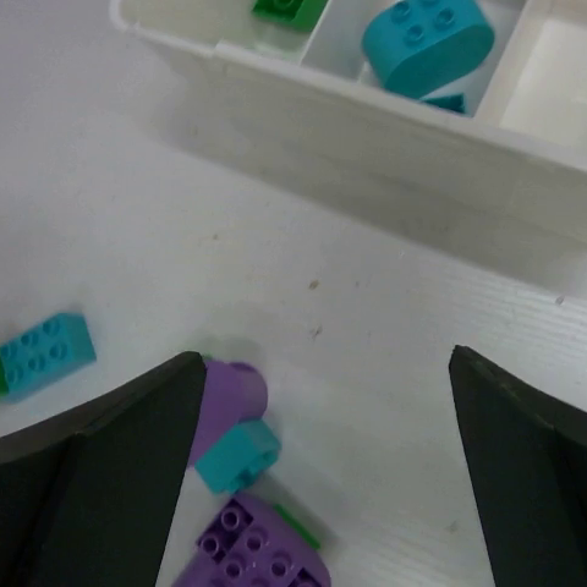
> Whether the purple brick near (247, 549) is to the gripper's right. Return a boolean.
False
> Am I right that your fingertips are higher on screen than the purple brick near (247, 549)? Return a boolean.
True
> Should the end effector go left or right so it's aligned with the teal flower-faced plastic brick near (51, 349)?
Left
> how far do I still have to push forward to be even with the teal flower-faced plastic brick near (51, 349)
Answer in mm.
76 millimetres
